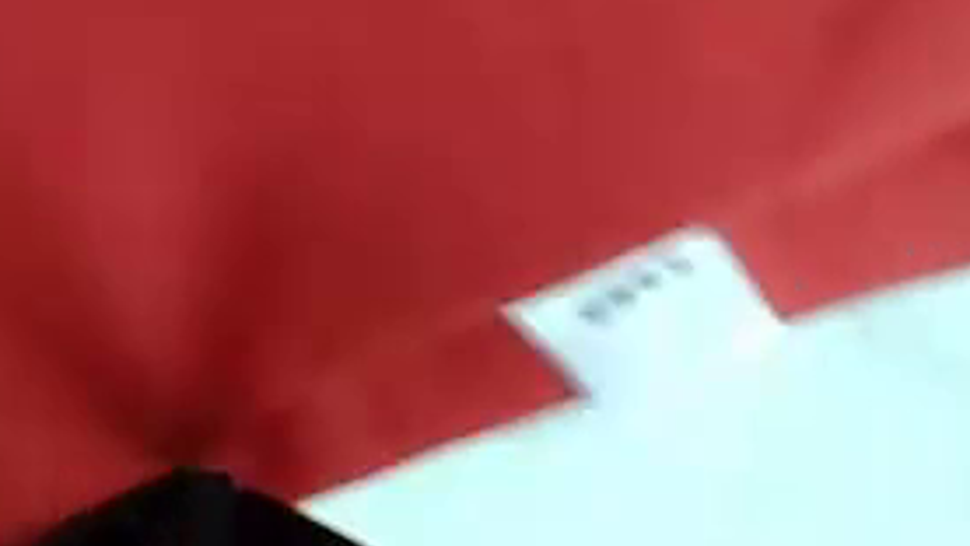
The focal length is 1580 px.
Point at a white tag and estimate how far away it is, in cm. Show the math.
Location: (674, 313)
Edge pixels: (557, 365), (750, 282)
Size in the image = √((750 - 557)² + (365 - 282)²) = 210 px
Physical size ≈ 1.6 cm
Depth = focal length · physical size / size in the image = 1580 · 1.6 / 210 = 12.0 cm
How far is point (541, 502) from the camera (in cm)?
13.3
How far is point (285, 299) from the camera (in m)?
0.12
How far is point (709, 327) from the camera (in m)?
0.13
